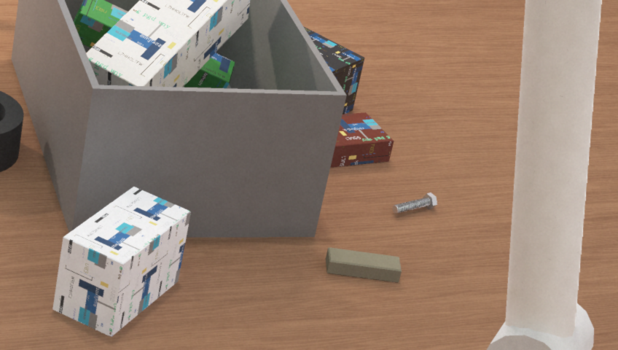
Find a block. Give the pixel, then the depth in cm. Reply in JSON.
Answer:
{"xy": [363, 265], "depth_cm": 183.4}

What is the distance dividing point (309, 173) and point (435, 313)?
0.193m

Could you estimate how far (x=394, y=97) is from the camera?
2.213 m

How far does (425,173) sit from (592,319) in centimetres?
29.8

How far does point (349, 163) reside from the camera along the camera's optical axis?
2039 mm

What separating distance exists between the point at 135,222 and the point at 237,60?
46.8 cm

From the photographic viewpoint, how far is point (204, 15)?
189.3cm

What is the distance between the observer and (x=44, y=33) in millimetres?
1936

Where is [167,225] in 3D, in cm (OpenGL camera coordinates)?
(-13.4, -4.8, -170.1)

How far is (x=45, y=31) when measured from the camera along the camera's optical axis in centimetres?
192.9

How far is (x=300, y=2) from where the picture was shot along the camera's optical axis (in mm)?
2403

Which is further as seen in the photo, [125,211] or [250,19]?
[250,19]

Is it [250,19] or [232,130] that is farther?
[250,19]

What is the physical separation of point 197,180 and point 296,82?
0.608 ft

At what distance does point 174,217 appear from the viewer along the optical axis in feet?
5.629

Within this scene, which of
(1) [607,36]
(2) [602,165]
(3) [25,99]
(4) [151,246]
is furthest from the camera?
(1) [607,36]

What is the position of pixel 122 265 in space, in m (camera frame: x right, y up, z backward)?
(-0.168, -0.081, -1.632)

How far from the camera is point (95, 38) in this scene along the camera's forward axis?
2015 mm
